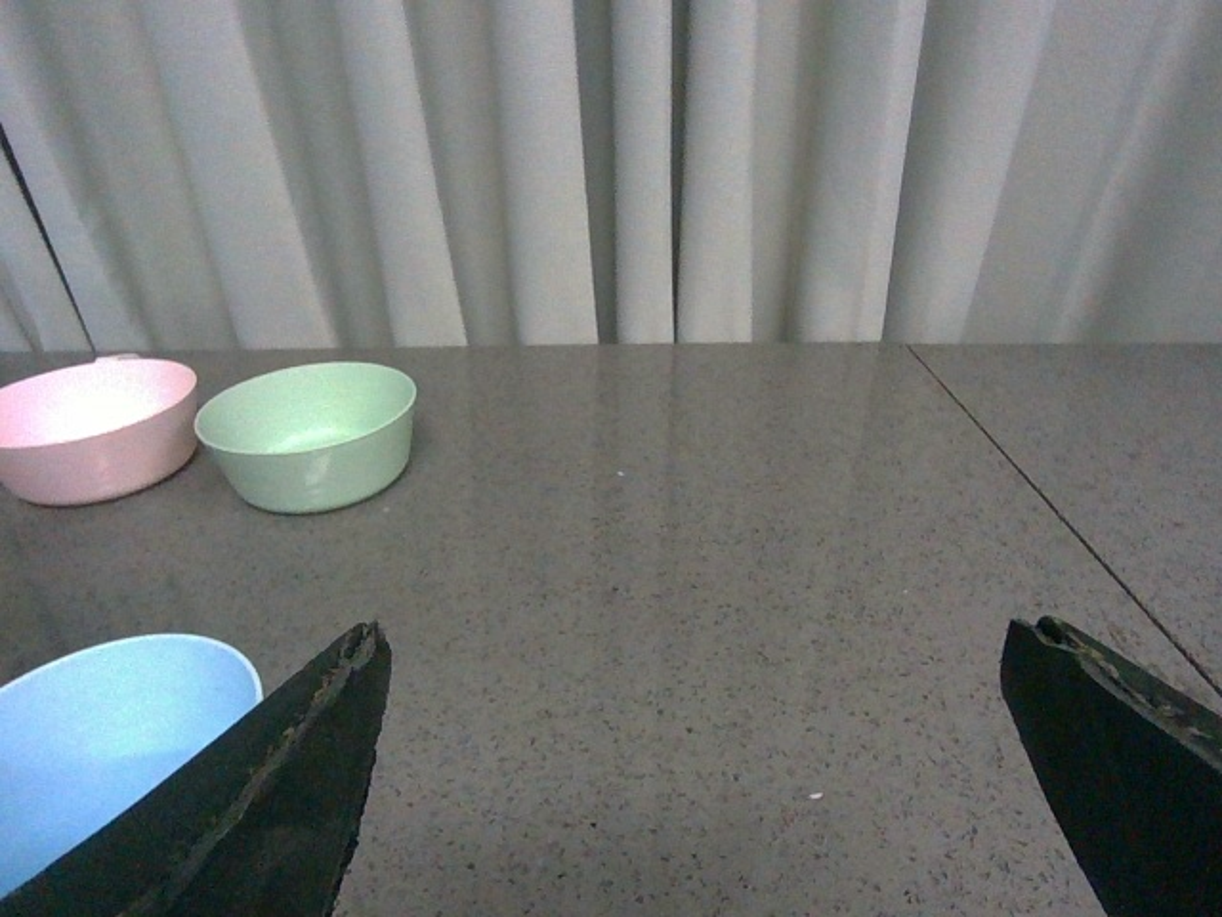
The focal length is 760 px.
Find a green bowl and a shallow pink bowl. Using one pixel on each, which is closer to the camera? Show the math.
Green bowl: at (350, 444), depth: about 39.3 cm
Shallow pink bowl: at (138, 400), depth: about 49.1 cm
Comparison: 39.3 < 49.1
Closer: green bowl
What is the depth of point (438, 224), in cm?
61.0
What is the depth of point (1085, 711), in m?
0.083
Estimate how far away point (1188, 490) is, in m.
0.428
